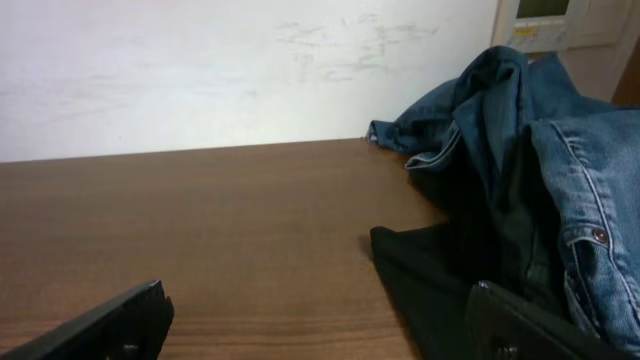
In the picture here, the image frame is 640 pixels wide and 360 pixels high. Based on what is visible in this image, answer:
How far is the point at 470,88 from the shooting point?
44.3 centimetres

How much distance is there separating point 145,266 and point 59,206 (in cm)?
23.3

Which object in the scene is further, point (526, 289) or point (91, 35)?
point (91, 35)

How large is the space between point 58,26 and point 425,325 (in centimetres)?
67.0

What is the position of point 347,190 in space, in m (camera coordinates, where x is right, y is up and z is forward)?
(0.043, -0.016, 0.463)

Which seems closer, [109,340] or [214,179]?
[109,340]

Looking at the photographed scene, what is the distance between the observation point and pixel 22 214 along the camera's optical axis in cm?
45.9

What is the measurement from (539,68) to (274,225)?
1.253ft

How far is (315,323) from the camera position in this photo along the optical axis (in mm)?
278

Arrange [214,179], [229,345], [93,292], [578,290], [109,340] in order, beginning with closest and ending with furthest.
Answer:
[109,340] < [578,290] < [229,345] < [93,292] < [214,179]

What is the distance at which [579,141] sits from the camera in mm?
260

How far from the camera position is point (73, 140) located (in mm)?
602

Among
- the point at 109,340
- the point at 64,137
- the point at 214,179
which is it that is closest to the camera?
the point at 109,340

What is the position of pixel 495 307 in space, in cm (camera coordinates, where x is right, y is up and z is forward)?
(4.5, -3.2, 8.1)

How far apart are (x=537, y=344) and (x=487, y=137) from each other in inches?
13.87

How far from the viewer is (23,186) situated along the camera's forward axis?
534 millimetres

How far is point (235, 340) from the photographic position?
0.879ft

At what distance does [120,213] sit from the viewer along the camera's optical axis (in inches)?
17.56

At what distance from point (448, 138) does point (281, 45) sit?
31.1 centimetres

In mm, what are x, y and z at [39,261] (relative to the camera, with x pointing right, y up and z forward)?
(-319, -95, 369)

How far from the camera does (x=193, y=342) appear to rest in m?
0.268

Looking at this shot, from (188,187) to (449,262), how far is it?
379 millimetres

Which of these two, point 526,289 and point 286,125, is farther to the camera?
point 286,125
